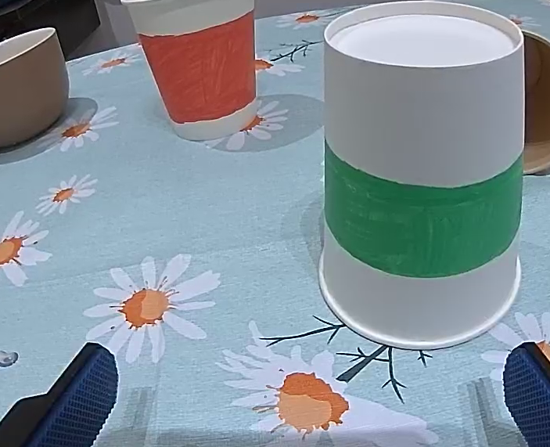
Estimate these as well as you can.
[INFO] the spot at pixel (x=498, y=91) distance from viewpoint: 101 mm.
[INFO] depth to the spot at pixel (x=545, y=64): 185 mm.
[INFO] the spot at pixel (x=498, y=91) distance from the spot at pixel (x=476, y=254): 47 mm.
[INFO] the spot at pixel (x=162, y=66) distance to camera: 253 mm.
[INFO] the spot at pixel (x=28, y=373) depth value: 161 mm.
[INFO] viewer distance to the spot at pixel (x=443, y=249): 125 mm.
[INFO] the spot at pixel (x=89, y=61) distance from viewpoint: 482 mm.
[INFO] camera depth of the spot at pixel (x=476, y=254): 127 mm.
